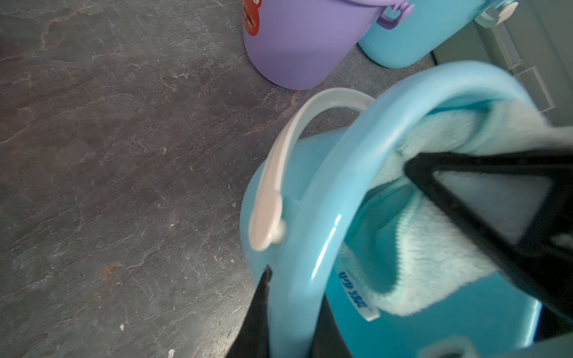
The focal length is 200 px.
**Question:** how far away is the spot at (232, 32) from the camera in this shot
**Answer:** 32.5cm

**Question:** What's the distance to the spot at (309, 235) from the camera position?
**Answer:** 6.3cm

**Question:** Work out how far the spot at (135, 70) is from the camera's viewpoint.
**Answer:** 27.2cm

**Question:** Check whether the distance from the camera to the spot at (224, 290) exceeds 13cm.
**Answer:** yes

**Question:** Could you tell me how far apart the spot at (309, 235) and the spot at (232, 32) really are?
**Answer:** 36.5cm

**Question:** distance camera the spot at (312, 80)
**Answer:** 31.5cm

